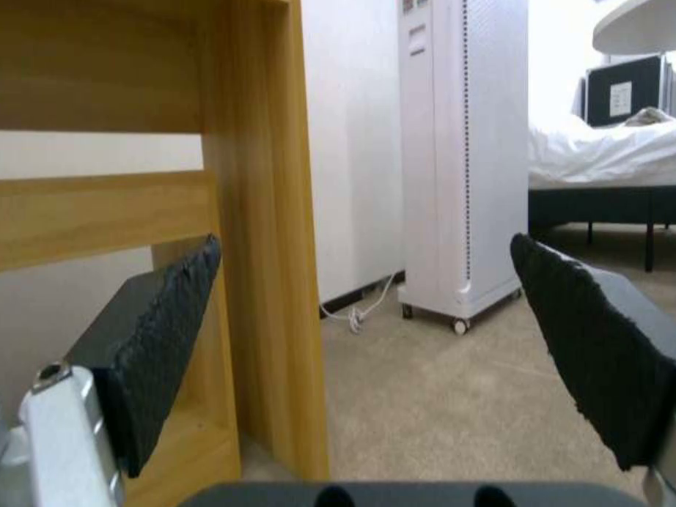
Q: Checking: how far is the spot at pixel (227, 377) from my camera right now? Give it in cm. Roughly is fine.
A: 69 centimeters or so.
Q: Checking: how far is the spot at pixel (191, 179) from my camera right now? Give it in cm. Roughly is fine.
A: 63 centimeters or so.
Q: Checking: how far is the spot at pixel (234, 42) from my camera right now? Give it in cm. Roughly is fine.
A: 68 centimeters or so.
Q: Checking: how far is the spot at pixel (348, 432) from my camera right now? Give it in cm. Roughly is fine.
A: 84 centimeters or so.
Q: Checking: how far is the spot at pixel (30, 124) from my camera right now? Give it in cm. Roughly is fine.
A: 63 centimeters or so.
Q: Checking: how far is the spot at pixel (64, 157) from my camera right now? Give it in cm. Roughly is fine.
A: 93 centimeters or so.
